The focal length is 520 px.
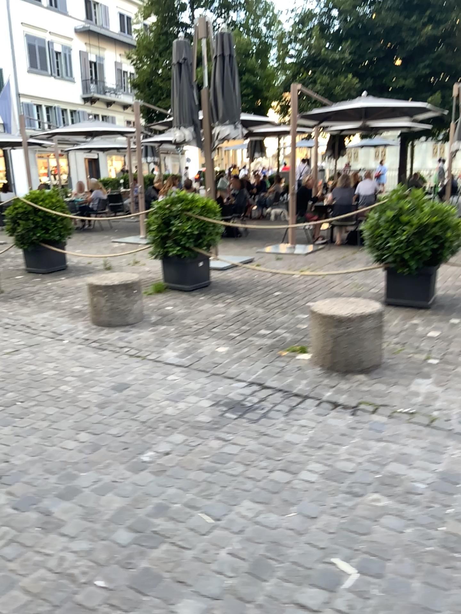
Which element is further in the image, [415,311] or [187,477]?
[415,311]

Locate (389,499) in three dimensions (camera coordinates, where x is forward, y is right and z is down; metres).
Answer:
(2.11, 0.65, 0.81)

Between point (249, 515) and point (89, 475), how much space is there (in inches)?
30.3

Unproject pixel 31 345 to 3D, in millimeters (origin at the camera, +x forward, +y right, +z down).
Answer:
(4109, -1577, 359)

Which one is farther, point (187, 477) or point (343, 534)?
point (187, 477)

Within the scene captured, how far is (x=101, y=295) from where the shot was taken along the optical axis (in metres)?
4.65

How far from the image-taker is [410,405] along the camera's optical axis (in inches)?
117

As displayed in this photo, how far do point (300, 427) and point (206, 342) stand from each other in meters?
1.55

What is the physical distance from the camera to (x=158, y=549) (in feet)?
6.02

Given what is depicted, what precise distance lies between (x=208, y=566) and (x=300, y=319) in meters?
3.17

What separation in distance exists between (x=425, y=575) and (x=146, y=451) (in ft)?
4.38

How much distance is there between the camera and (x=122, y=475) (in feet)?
7.56

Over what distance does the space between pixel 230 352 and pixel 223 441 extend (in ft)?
4.46

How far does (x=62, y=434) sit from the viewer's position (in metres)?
2.69

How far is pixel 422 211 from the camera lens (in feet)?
16.0

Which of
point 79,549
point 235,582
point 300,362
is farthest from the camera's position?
point 300,362

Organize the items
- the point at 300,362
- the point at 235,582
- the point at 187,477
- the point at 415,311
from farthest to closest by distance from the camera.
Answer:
the point at 415,311 > the point at 300,362 > the point at 187,477 > the point at 235,582

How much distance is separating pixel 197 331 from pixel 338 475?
2.37 metres

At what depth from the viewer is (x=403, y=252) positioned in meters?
4.78

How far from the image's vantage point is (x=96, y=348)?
405 centimetres

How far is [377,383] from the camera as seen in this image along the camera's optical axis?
3.29 metres

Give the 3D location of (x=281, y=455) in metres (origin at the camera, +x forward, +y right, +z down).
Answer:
(2.45, 0.24, 0.74)
